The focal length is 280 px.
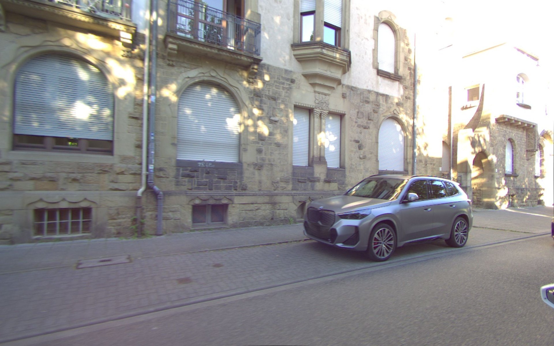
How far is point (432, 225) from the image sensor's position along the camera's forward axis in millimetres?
6145

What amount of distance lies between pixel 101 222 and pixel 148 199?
3.48 feet

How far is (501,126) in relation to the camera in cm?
1642

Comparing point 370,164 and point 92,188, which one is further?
point 370,164

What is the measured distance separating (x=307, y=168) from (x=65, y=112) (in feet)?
21.6

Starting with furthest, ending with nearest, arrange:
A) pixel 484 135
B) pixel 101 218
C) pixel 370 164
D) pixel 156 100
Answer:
1. pixel 484 135
2. pixel 370 164
3. pixel 156 100
4. pixel 101 218

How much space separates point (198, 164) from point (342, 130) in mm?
5305

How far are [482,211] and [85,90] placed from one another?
16.2 meters

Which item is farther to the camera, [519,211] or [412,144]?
[519,211]

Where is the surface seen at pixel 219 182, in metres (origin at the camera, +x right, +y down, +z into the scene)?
(-1.64, 0.20, 7.82)

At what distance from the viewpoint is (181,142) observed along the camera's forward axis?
24.6ft

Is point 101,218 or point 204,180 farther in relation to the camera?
point 204,180

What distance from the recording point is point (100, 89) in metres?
6.57

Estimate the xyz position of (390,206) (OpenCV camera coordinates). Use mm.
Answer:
(2182, 601, 5564)

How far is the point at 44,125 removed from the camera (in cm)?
609

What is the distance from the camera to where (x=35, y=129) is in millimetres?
5963

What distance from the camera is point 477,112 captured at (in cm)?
1636

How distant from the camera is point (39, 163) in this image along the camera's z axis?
5870 millimetres

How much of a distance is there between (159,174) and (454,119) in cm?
1751

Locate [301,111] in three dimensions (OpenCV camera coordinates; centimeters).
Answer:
(76, -206, 953)

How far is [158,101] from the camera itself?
6.98 metres

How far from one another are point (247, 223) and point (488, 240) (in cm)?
639

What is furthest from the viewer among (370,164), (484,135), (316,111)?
(484,135)
